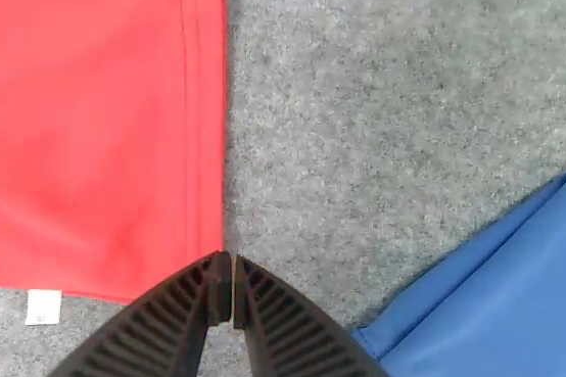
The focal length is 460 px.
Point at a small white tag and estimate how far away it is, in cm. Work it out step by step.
Location: (43, 307)
Edge pixels: (42, 324), (44, 290)
Size in the image = sqrt((44 - 42)^2 + (324 - 290)^2) = 34 px
Actual size: about 1.8 cm
Depth = focal length * actual size / size in the image = 460 * 1.8 / 34 = 24.4 cm
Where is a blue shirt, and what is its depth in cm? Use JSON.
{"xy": [498, 323], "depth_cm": 23.8}
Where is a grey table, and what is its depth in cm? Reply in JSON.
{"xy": [384, 98], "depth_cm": 23.2}
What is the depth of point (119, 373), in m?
0.085
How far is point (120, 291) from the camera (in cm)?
23.3
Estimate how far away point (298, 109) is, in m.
0.228
